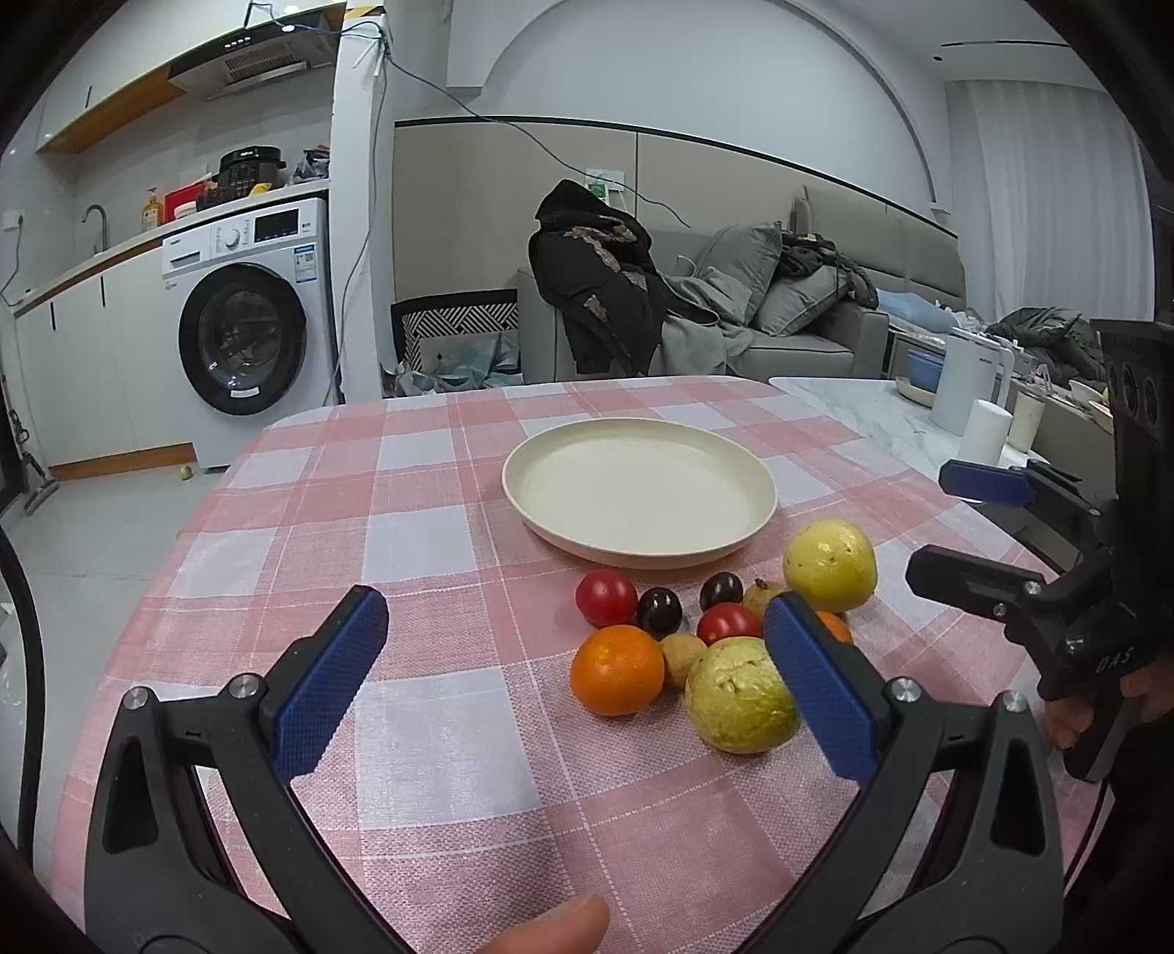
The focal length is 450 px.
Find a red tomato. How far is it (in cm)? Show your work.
Pixel: (605, 597)
Opposite edges: (576, 602), (637, 593)
Size in the image = sqrt((637 - 576)**2 + (602 - 593)**2) = 62 px
Physical size ~ 3.0 cm
Distance from the camera = focal length * physical size / size in the image = 450 * 3.0 / 62 = 21.8 cm
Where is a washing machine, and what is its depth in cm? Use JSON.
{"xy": [246, 282], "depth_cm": 99.6}
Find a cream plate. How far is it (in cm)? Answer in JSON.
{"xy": [621, 492], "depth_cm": 33.5}
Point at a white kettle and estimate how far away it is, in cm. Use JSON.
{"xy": [955, 405], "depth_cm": 73.7}
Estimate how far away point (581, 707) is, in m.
0.175
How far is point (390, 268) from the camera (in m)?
1.594
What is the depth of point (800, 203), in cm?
205.4
